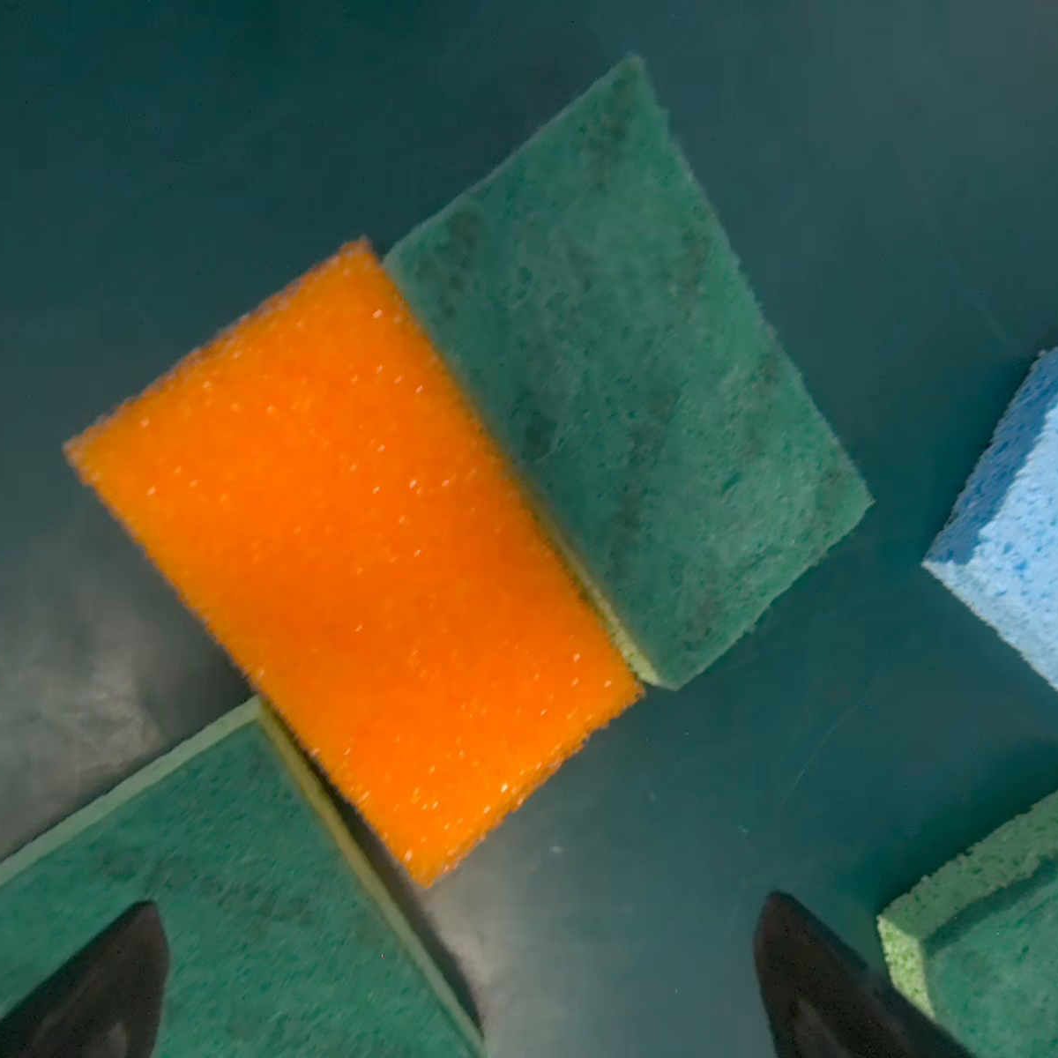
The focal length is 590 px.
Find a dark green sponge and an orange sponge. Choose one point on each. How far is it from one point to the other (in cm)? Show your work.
Dark green sponge: pixel (1054, 927), depth ≈ 18.6 cm
Orange sponge: pixel (302, 475), depth ≈ 12.1 cm
Difference across the image ≈ 25.3 cm
Depth difference = 18.6 - 12.1 = 6.5 cm
Distance = √(difference across the image² + depth difference²) = √(25.3² + 6.5²) = 26.1 cm
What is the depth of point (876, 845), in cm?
19.1
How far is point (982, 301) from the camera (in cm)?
17.6
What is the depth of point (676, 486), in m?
0.139
